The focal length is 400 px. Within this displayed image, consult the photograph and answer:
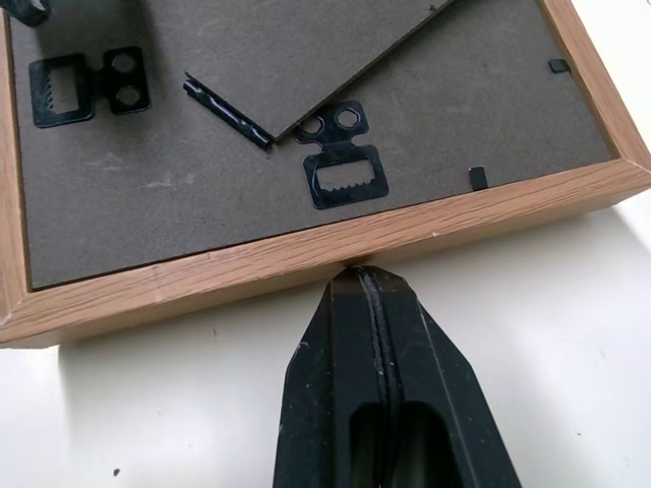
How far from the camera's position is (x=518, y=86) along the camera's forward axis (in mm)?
113

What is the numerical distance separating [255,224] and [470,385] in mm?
57

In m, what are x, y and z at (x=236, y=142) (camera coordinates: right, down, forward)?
(-0.021, -0.025, 0.100)

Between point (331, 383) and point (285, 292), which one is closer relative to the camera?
point (331, 383)

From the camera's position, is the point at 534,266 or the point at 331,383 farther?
the point at 534,266

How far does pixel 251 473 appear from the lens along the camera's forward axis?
97 millimetres

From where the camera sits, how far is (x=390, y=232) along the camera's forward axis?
9.6 cm

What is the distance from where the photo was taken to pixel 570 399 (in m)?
0.108

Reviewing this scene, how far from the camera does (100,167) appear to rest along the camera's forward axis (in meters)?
0.096

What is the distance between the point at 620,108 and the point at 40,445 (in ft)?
0.591

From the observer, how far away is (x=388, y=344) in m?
0.067

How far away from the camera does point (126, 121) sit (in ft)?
0.329

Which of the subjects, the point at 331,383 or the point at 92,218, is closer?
the point at 331,383

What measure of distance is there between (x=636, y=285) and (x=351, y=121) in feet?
0.331

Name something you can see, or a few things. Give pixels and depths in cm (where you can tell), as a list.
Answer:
- sawtooth hangers (341,173)
- flat easel leg (306,52): 10.7 cm

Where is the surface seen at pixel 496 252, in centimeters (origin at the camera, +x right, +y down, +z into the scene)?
(5.5, 0.3, 12.4)

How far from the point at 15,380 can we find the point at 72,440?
2.4cm

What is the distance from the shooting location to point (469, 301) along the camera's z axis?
11.8 cm
